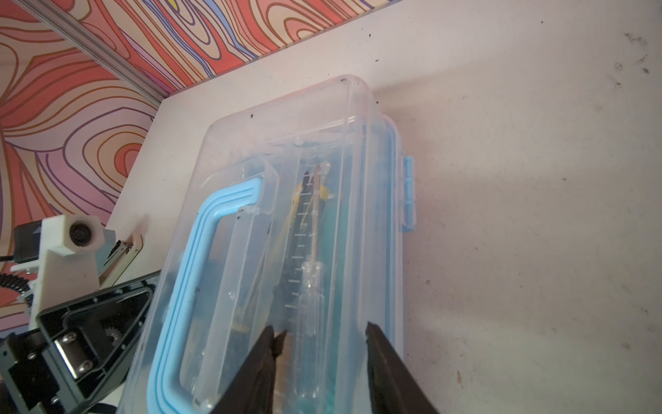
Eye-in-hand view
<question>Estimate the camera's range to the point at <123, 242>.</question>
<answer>416mm</answer>
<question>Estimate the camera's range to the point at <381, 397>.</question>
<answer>75mm</answer>
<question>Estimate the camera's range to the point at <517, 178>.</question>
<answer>186mm</answer>
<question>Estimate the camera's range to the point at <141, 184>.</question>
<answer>515mm</answer>
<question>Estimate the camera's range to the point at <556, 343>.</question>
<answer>146mm</answer>
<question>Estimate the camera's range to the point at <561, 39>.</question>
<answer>207mm</answer>
